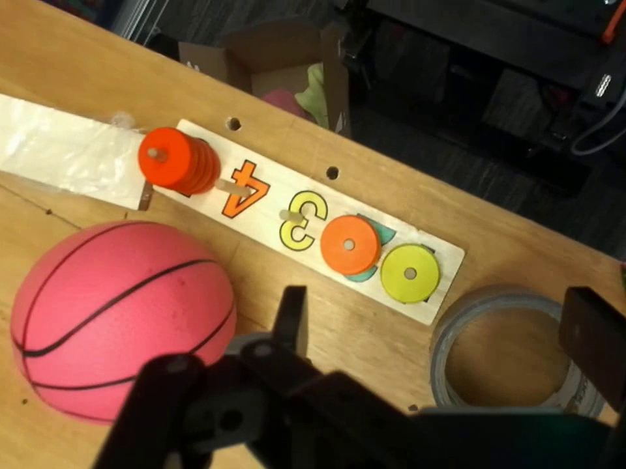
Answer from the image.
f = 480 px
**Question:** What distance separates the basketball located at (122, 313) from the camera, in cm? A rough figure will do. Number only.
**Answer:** 24

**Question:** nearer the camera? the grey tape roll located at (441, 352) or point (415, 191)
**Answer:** grey tape roll located at (441, 352)

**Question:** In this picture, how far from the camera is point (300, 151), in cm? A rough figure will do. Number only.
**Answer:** 33

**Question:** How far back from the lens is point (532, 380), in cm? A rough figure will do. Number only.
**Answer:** 29

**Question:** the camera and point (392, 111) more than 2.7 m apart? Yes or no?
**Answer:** No

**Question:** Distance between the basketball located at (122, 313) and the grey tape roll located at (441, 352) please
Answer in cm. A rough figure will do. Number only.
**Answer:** 17

